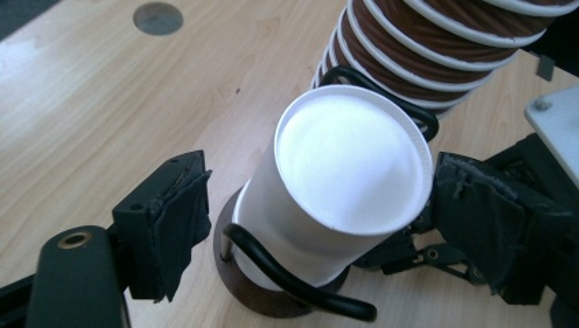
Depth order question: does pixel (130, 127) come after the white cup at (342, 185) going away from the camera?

yes

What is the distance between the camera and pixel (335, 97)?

127 mm.

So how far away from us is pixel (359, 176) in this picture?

Its depth is about 106 mm.

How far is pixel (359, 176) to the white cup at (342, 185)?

Around 10 mm, point to point.

